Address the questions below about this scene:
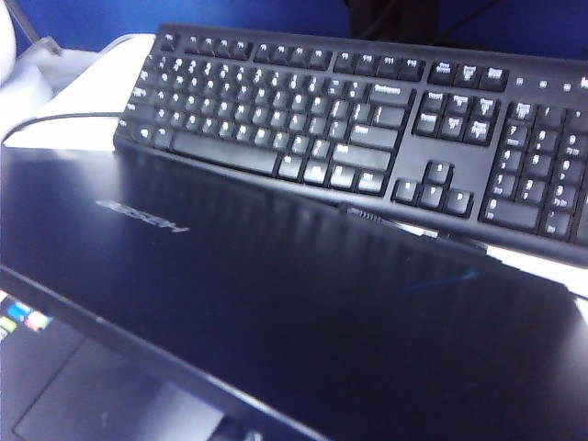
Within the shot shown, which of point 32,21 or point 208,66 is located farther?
point 32,21

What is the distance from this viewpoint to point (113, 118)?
47.8cm

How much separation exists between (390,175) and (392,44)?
4.62 inches

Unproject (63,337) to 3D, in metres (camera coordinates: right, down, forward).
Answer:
(-0.164, 0.083, 0.293)

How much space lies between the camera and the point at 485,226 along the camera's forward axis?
0.298m

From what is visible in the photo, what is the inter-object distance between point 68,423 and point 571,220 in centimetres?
34.6

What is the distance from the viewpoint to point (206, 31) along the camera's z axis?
16.88 inches

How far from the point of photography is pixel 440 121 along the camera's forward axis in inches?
12.88

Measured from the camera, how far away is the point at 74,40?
2.390 feet

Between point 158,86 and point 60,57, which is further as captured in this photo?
point 60,57

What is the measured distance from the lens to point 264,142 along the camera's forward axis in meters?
0.368

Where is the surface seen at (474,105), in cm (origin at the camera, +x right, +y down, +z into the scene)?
(13.4, -8.7, 32.1)

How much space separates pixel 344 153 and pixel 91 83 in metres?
0.379

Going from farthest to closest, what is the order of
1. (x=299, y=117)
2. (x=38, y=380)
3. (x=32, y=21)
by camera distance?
(x=32, y=21) > (x=299, y=117) > (x=38, y=380)

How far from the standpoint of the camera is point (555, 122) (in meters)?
0.299

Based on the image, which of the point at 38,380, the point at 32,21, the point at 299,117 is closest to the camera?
the point at 38,380

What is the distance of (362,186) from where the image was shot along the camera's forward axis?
13.03 inches

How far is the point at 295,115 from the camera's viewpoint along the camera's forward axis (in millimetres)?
365

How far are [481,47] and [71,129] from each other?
456mm

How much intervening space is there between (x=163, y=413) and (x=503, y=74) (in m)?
0.335

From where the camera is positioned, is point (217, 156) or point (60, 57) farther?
point (60, 57)

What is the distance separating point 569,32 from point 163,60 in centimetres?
39.7

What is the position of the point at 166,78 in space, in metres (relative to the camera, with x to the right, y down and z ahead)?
(-0.135, -0.143, 0.426)
